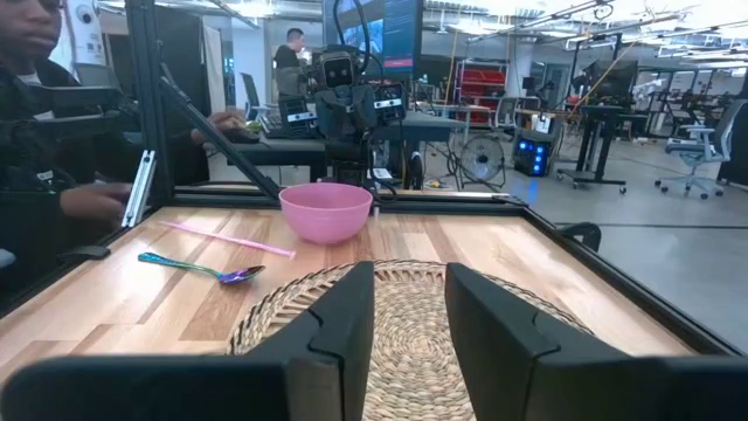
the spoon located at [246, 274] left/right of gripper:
Left
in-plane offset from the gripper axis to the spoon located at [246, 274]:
17.7 centimeters left and 19.0 centimeters down
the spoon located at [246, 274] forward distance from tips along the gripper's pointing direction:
32.9 centimeters
